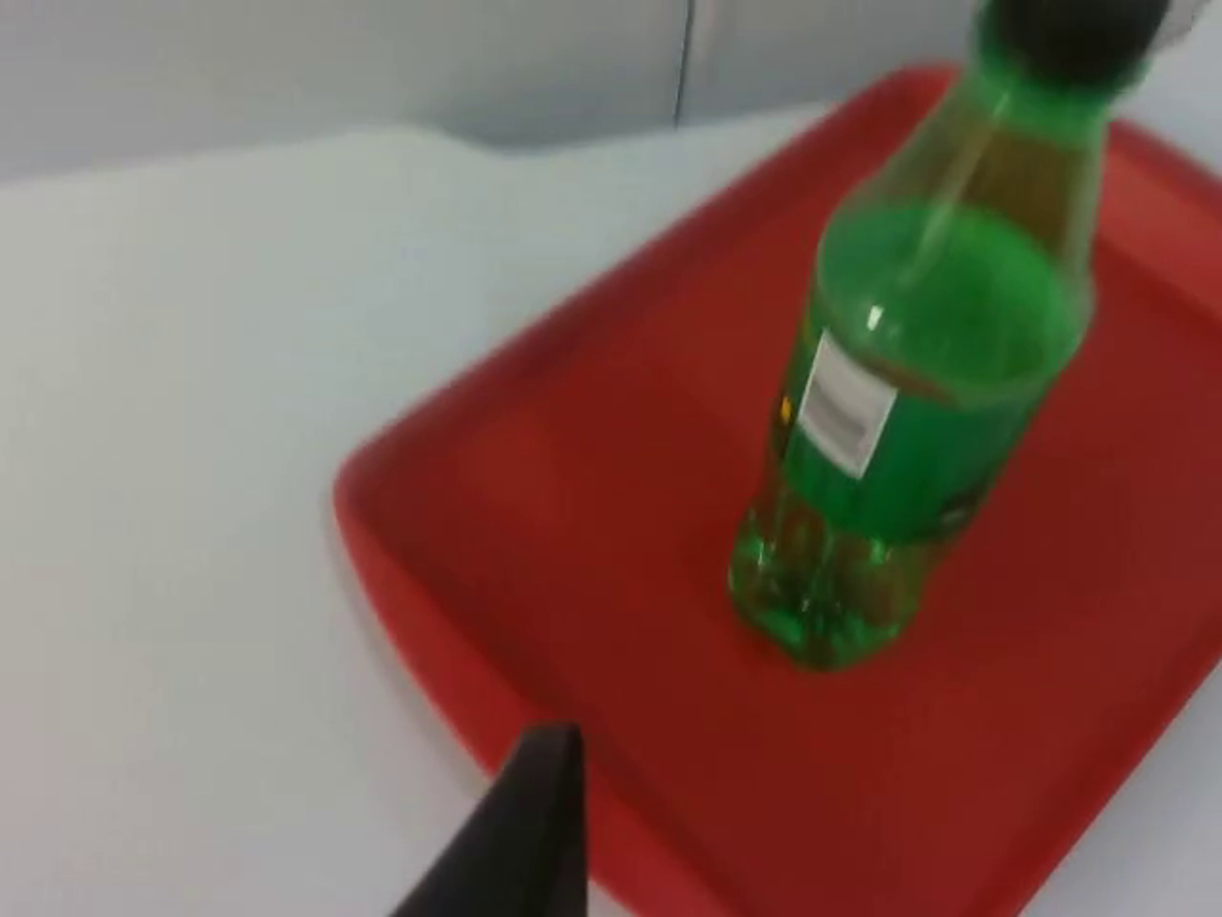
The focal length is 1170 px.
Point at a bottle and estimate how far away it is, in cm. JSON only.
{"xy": [948, 314], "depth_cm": 25.5}
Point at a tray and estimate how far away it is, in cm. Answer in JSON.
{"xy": [537, 524], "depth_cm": 42.4}
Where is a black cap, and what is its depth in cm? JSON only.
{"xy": [1075, 42], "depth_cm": 20.4}
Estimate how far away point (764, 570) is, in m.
0.378
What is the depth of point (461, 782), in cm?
37.4
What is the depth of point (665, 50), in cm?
53.1
